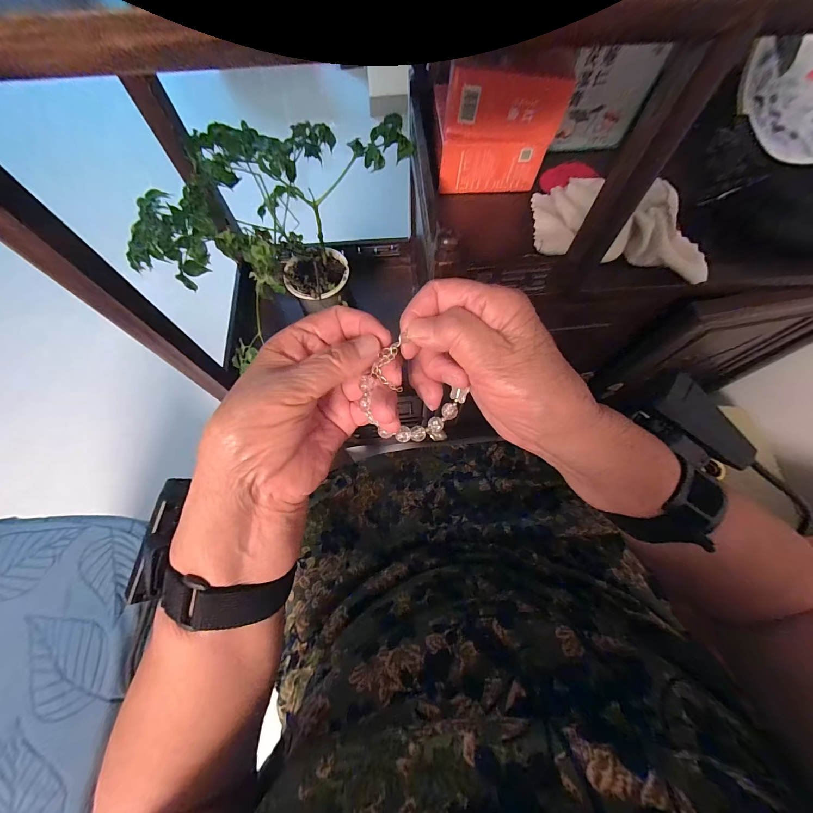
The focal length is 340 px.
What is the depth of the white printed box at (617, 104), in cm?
43.4
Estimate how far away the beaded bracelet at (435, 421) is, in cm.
20.0
